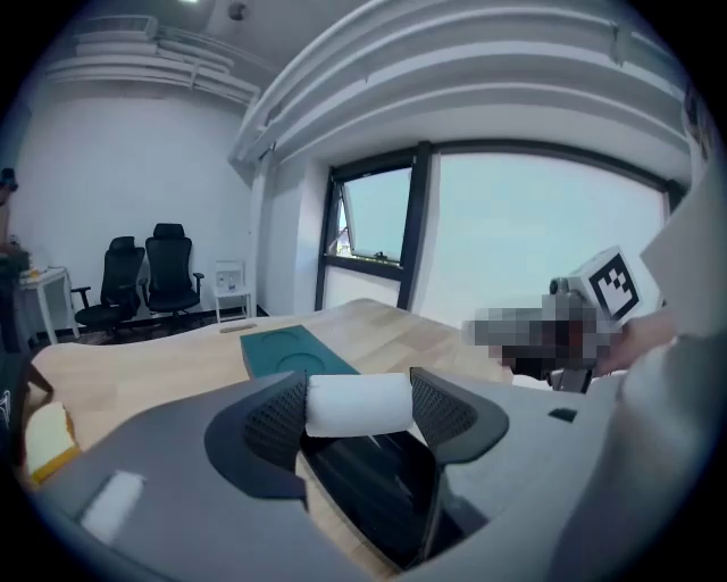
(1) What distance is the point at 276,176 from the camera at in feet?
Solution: I'd say 5.6 ft.
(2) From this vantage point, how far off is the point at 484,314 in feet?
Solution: Roughly 3.0 ft from the viewpoint.
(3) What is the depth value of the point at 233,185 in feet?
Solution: I'd estimate 5.4 ft.
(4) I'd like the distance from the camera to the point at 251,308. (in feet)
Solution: Roughly 6.0 ft.
